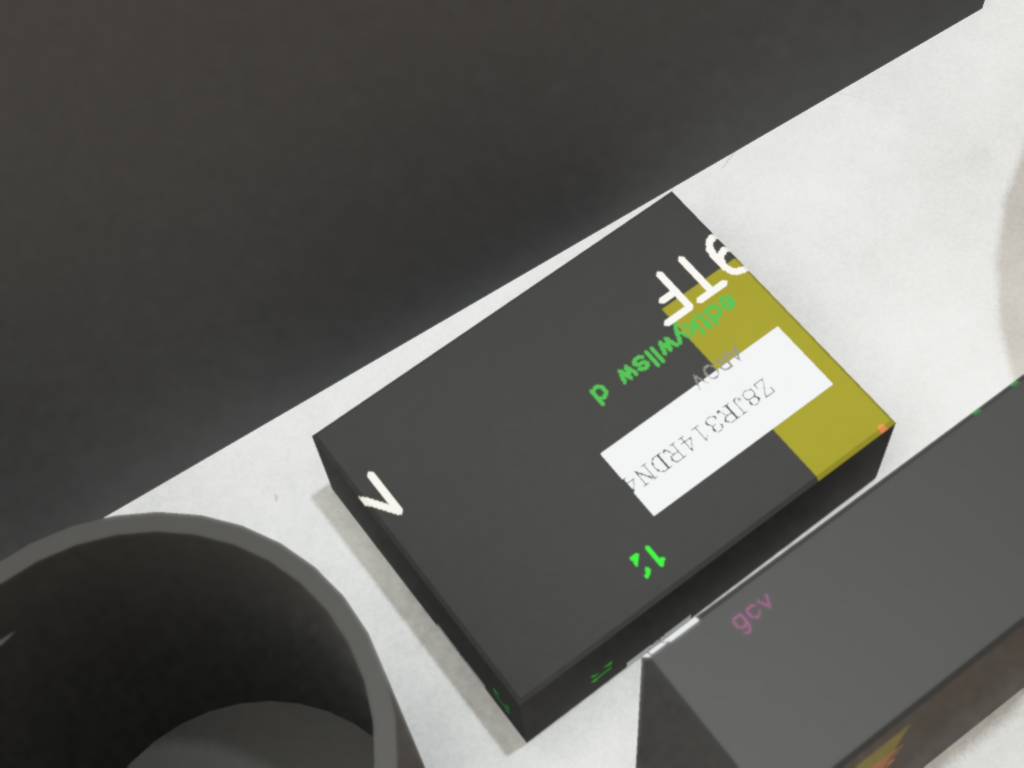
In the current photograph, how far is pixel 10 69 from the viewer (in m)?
0.226

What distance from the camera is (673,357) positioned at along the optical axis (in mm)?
314

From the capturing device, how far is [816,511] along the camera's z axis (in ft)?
1.047

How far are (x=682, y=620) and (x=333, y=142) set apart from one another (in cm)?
11.2

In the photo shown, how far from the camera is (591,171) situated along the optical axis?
338 mm

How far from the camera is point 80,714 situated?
27.9cm

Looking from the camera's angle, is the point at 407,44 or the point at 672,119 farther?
the point at 672,119

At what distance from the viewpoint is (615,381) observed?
0.313m

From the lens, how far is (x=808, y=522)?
32.2 cm

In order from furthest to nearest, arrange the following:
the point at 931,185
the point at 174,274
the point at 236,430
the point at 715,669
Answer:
the point at 931,185 → the point at 236,430 → the point at 174,274 → the point at 715,669

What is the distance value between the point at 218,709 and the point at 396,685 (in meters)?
0.034

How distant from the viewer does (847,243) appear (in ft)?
1.166

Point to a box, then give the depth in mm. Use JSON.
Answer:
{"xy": [602, 459], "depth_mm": 306}

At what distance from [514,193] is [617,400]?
4.8 cm

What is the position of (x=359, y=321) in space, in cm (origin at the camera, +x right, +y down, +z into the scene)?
(-3.1, -1.3, 33.2)

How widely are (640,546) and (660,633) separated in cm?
2.4

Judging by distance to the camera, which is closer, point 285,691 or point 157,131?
point 157,131

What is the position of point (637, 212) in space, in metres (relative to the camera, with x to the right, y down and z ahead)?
(0.027, -0.037, 0.362)
